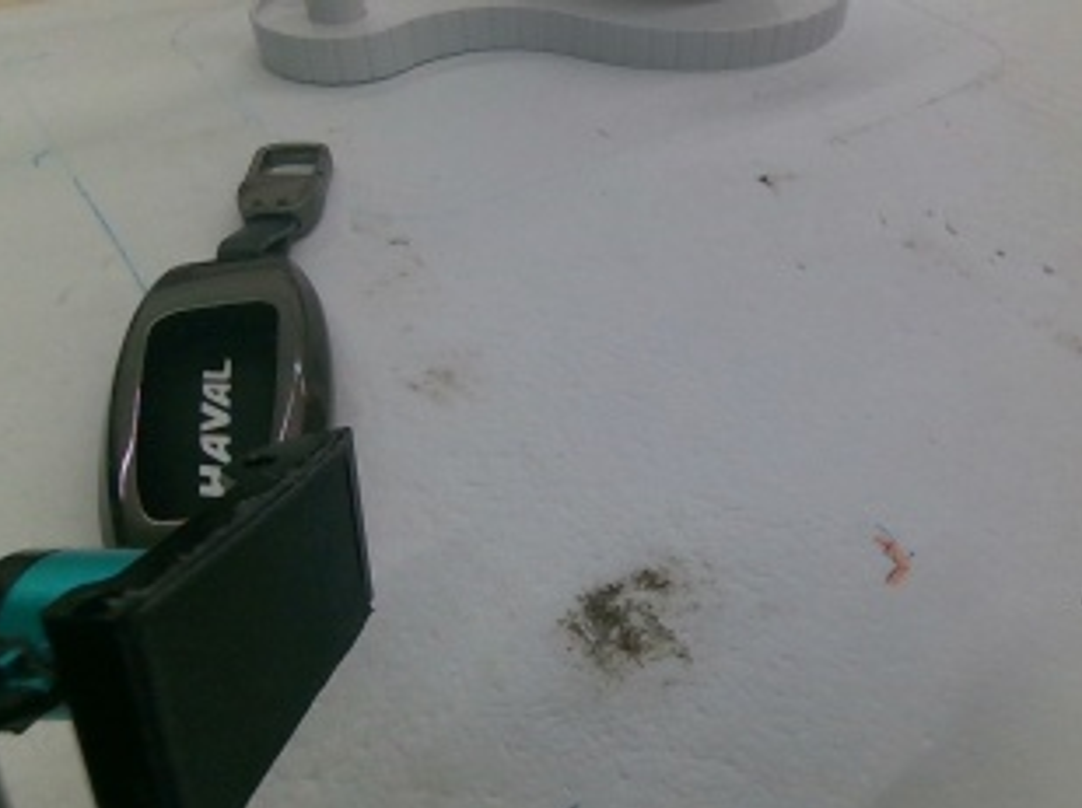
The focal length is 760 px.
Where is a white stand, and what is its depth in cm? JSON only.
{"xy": [334, 43], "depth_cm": 25.9}
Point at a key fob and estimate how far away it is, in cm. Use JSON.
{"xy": [222, 393], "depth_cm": 15.3}
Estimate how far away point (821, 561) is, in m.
0.148
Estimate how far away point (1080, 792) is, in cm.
12.2
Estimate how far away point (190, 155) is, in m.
0.230
